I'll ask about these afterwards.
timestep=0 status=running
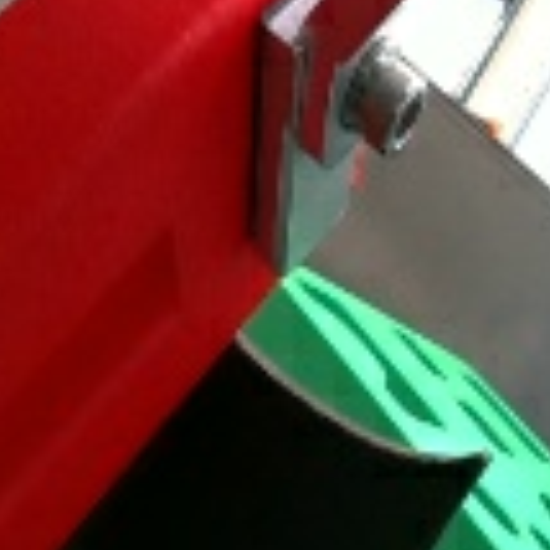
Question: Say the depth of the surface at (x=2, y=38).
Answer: 0.106 metres

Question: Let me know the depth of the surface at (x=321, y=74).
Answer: 0.117 metres

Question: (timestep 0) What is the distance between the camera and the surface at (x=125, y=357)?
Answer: 0.125 metres

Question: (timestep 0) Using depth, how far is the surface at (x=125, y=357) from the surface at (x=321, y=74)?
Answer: 0.044 metres

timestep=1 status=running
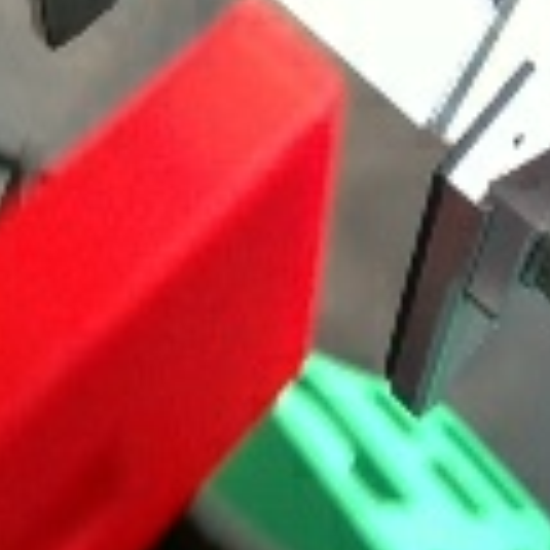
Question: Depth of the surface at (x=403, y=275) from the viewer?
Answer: 0.597 metres

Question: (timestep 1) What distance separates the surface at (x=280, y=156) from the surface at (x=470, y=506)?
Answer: 0.251 metres

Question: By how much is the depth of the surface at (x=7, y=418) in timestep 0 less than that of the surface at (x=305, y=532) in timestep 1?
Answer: 0.146 metres

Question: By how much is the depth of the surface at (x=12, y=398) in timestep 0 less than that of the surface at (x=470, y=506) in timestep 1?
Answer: 0.236 metres

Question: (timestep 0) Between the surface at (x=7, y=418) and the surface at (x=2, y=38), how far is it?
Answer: 0.039 metres

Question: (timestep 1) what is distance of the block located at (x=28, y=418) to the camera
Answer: 0.103 metres

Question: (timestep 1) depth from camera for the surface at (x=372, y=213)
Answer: 0.610 metres

